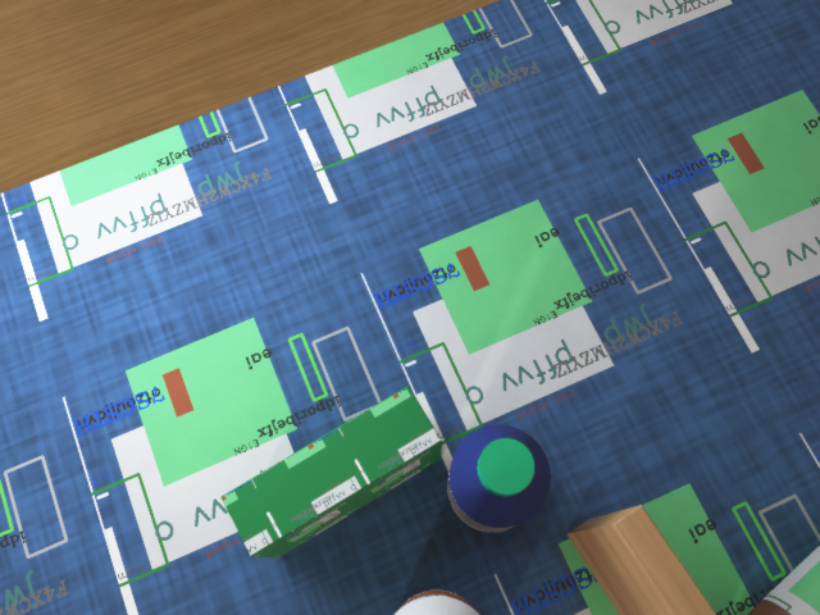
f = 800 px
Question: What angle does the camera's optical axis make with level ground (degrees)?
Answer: 72°

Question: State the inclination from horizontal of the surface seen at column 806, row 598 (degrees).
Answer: 44°

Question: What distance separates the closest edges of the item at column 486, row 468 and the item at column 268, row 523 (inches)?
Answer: 0.4 in

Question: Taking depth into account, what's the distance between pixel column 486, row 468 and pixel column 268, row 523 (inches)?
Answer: 5.6 in

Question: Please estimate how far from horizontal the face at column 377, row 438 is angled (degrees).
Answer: 0°

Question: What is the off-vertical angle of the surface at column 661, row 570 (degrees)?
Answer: 90°

